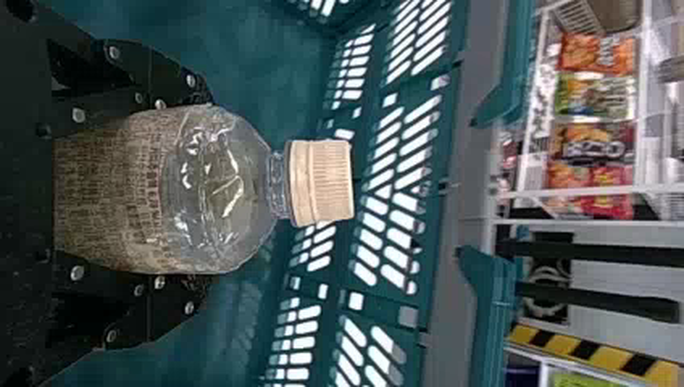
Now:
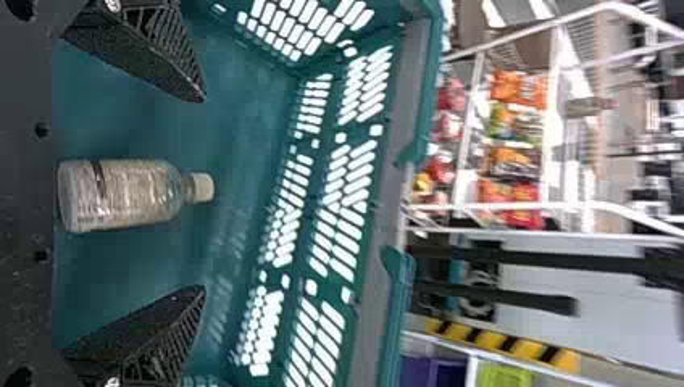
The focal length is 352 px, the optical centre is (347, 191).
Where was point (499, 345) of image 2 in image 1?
[574, 352]
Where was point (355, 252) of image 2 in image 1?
[415, 252]
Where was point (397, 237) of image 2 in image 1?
[484, 234]
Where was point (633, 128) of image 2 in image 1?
out of view
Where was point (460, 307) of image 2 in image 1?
[525, 307]
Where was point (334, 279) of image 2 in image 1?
[386, 291]
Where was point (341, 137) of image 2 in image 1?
[390, 99]
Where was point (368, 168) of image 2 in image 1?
[431, 134]
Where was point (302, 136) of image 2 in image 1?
[339, 105]
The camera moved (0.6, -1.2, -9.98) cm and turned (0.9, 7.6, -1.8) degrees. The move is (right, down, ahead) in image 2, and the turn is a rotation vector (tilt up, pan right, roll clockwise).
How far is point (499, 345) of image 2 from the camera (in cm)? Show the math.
In image 1: (574, 352)
Lens distortion: small
Without the rotation = (574, 352) rotated by (-0.9, -7.6, 1.8) degrees = (509, 353)
Shift in x = 509 - 499 = 10 px
Pixels from centre = 509 - 347 = 162 px
Depth = (focal length · move right - pixels from centre · move ahead) / shift = (352 · 0.6 - 162 · (-9.98)) / 10 = (211.2 - (-1616.76)) / 10 = 1827.96 / 10 = 182.8 cm
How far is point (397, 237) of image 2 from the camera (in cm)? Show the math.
In image 1: (484, 234)
Lens distortion: small
Without the rotation = (484, 234) rotated by (-0.9, -7.6, 1.8) degrees = (431, 241)
Shift in x = 431 - 397 = 34 px
Pixels from centre = 431 - 347 = 84 px
Depth = (focal length · move right - pixels from centre · move ahead) / shift = (352 · 0.6 - 84 · (-9.98)) / 34 = (211.2 - (-838.32)) / 34 = 1049.52 / 34 = 30.9 cm
